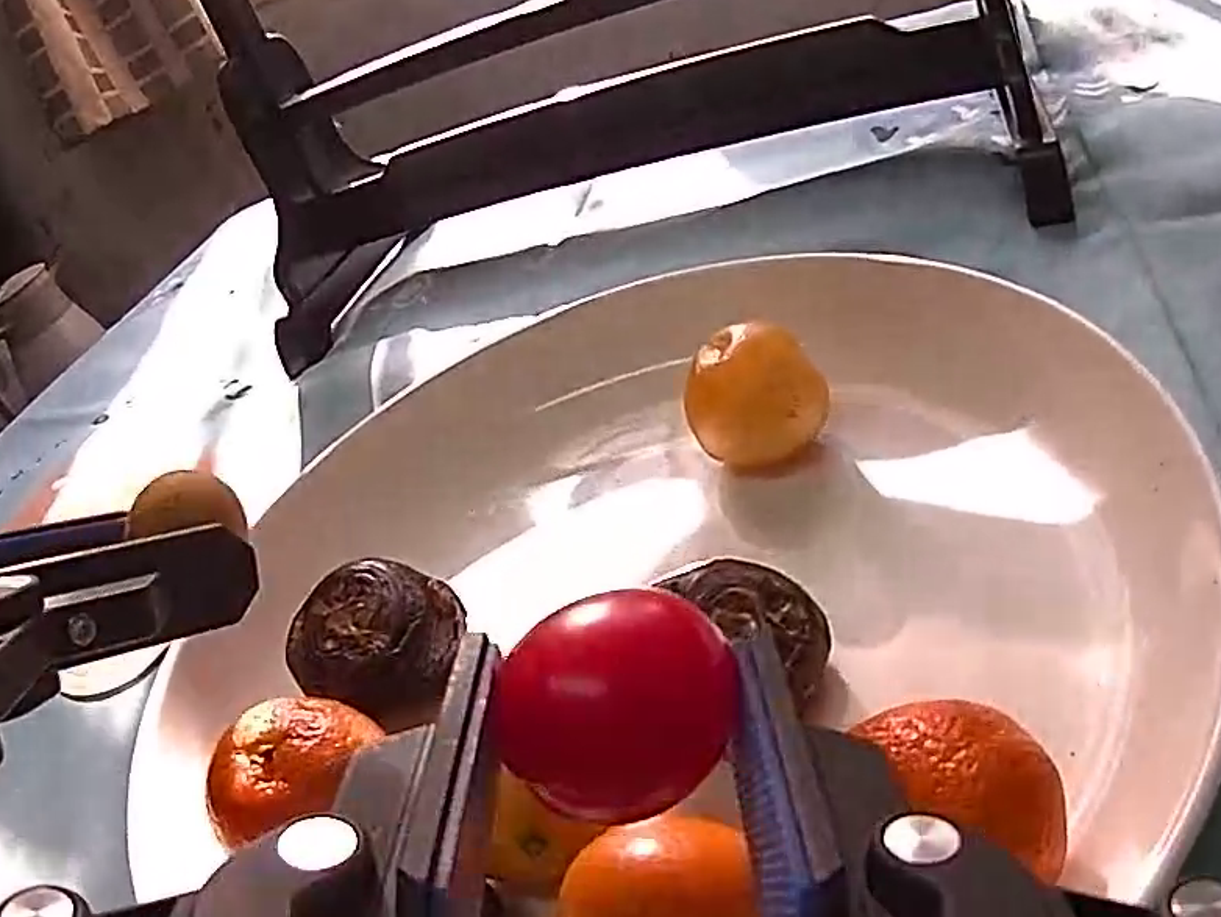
Q1. is the red tomato at [614, 706] over 1 cm wide
(yes/no)
A1. yes

Q2. How far off is the orange at [968, 763] from whoever took this picture, in cm?
A2. approximately 13.0 cm

Q3. When you look at this photo, can you tell me which of the two, the red tomato at [614, 706] or the white plate at [1004, 522], is positioned farther away from the camera that took it?
A3. the white plate

